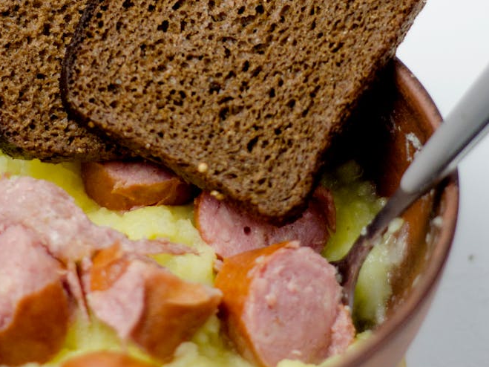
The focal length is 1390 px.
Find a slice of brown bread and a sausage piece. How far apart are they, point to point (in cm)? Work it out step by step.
Slice of brown bread: pixel (255, 13), depth: about 39.1 cm
Sausage piece: pixel (260, 231), depth: about 38.2 cm
Gap in the image plane: about 6.0 cm
Depth gap = 39.1 - 38.2 = 0.9 cm
Straight-line distance = sqrt(gap in the image plane^2 + depth gap^2) = sqrt(6.0^2 + 0.9^2) = 6.1 cm
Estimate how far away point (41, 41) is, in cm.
40.4
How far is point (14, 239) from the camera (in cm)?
35.1
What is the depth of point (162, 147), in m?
0.381
